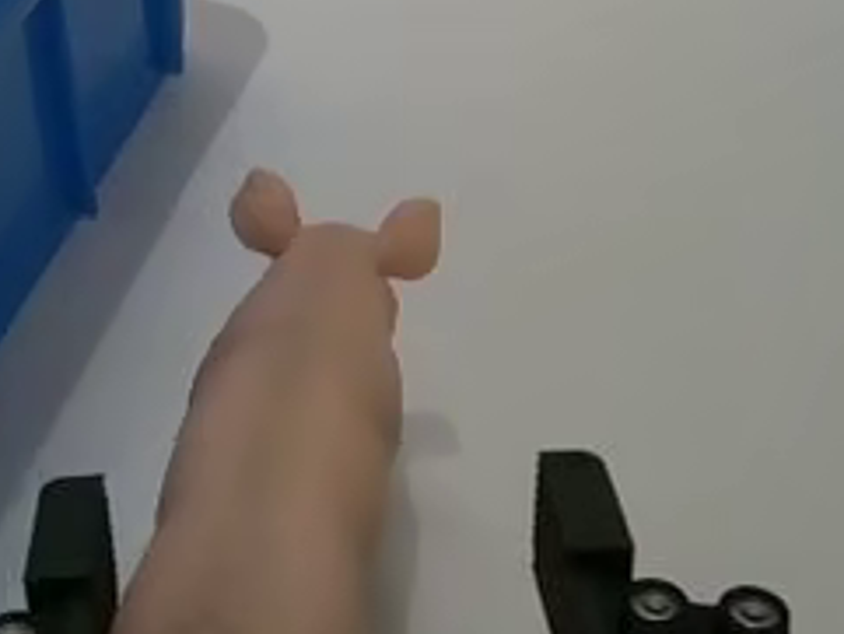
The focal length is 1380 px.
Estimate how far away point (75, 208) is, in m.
0.259
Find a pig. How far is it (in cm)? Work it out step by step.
Location: (271, 495)
Endpoints: (167, 478), (388, 510)
Span in the image = sqrt((388 - 167)^2 + (510 - 478)^2) = 223 px
Physical span: about 2.7 cm
Depth = focal length * physical span / span in the image = 1380 * 2.7 / 223 = 16.7 cm
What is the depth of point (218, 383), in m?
0.177
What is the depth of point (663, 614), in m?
0.149
